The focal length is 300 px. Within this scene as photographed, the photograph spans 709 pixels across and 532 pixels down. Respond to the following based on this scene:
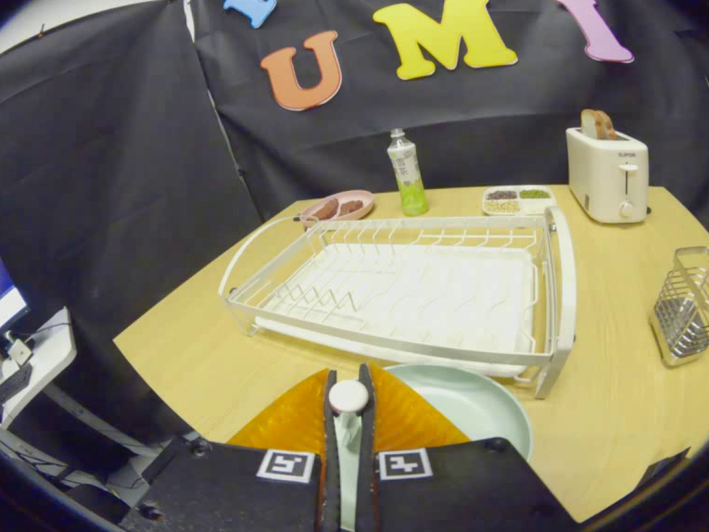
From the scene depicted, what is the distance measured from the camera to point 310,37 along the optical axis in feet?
2.155

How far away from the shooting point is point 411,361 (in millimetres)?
268

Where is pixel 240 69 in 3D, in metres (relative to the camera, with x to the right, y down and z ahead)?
(-0.413, -0.812, 0.786)

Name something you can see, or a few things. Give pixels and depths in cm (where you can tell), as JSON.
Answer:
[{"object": "wire basket", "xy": [694, 303]}, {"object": "dish rack", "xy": [398, 287], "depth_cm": 41.1}, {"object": "counter", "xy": [612, 430]}, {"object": "plate", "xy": [468, 404], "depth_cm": 21.8}, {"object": "spoon", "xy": [348, 396]}]

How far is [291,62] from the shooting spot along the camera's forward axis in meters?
0.737

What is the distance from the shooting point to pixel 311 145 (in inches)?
35.88

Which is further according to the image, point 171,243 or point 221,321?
point 171,243

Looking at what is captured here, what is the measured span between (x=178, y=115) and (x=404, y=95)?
751 millimetres

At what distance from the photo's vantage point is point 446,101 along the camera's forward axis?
2.164 ft

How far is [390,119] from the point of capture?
0.758 metres

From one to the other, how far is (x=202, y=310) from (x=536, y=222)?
57.6 cm

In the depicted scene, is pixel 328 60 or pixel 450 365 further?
pixel 328 60

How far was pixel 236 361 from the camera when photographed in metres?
0.365

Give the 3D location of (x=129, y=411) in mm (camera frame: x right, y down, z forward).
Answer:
(-797, 608, 694)

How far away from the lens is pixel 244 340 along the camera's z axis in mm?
404

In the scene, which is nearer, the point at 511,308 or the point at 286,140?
the point at 511,308

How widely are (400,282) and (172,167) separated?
86.7cm

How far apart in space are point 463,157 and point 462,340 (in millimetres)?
652
